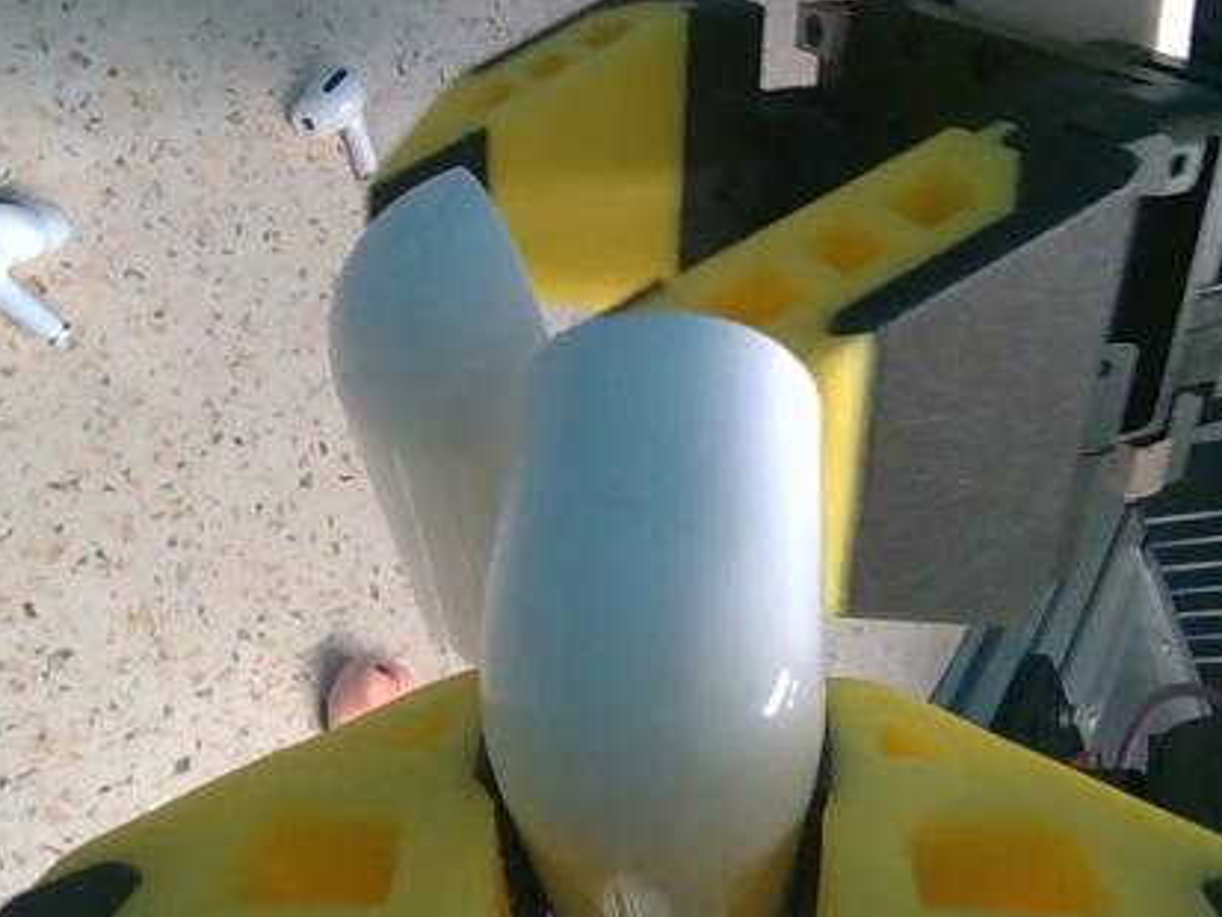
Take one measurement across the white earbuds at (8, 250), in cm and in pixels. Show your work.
Physical span ≈ 2.4 cm
Edge pixels: (8, 199), (8, 315)
Span in pixels = 315 - 199 = 116 px
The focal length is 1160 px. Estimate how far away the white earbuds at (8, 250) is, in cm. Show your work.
Distance from the camera = focal length × physical span / span in pixels = 1160 × 2.4 / 116 = 24.0 cm
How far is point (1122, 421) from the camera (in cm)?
14.9
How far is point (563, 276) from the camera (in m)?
0.194
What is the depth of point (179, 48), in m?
0.287
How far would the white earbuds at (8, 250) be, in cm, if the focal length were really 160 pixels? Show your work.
Distance from the camera = focal length × physical span / span in pixels = 160 × 2.4 / 116 = 3.3 cm
